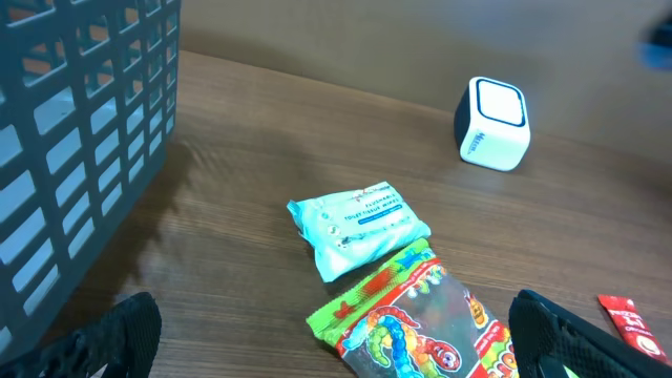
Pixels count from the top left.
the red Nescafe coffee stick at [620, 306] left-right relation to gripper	Right.
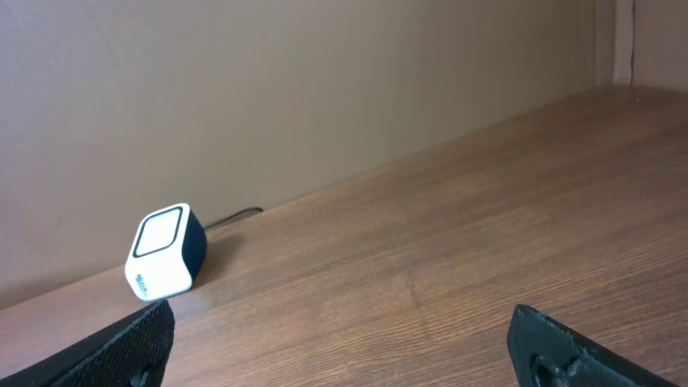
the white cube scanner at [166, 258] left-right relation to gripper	Left.
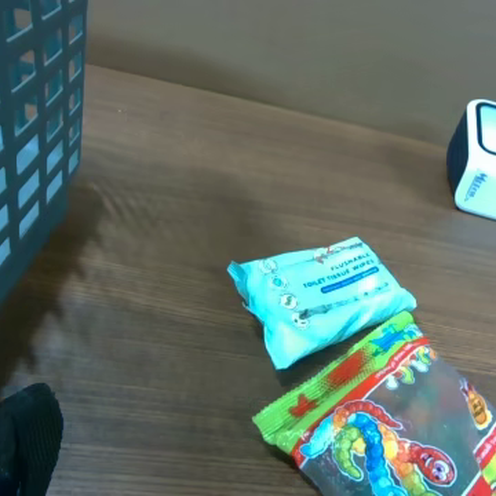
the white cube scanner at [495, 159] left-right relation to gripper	Right.
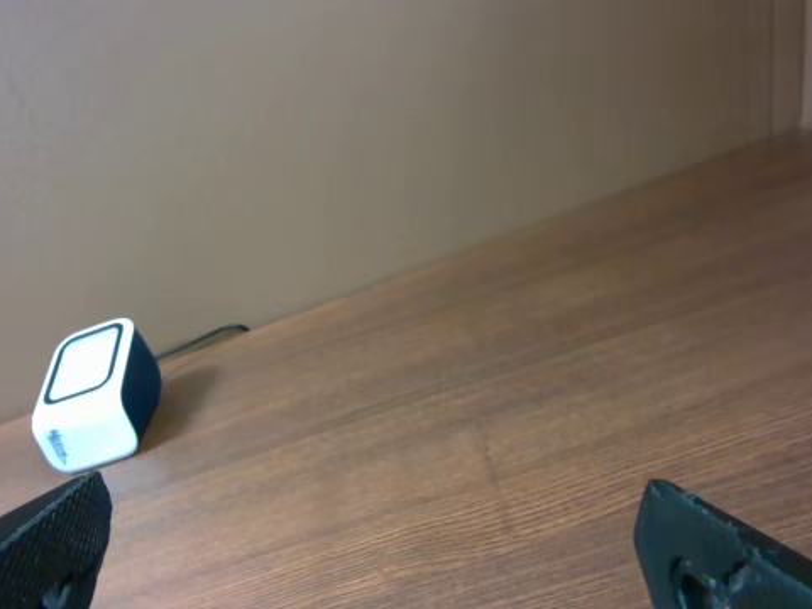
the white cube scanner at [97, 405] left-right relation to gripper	Left.
